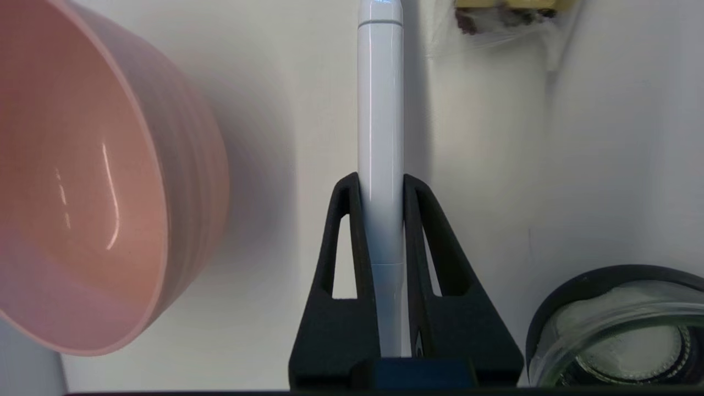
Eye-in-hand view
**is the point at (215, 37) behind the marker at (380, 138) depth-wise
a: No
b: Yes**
b

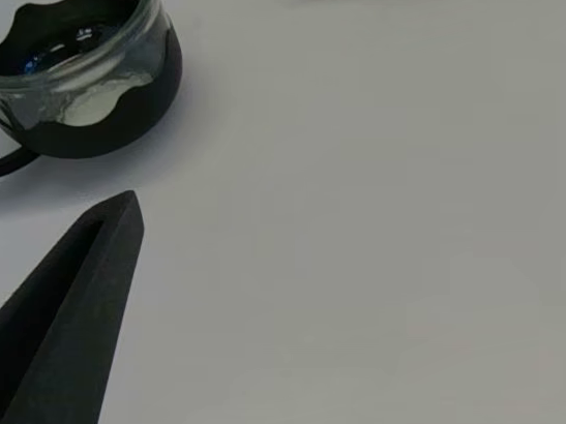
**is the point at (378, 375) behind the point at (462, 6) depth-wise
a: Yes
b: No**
b

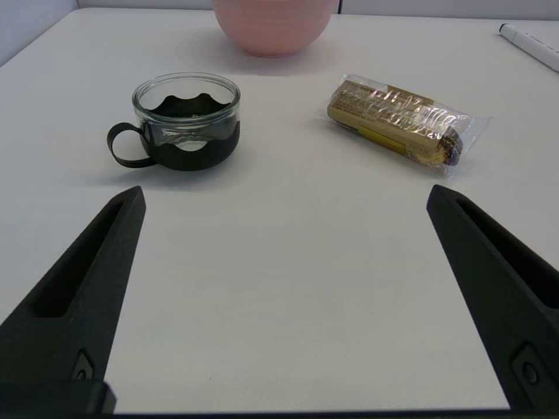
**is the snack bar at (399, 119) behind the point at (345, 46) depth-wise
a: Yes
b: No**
b

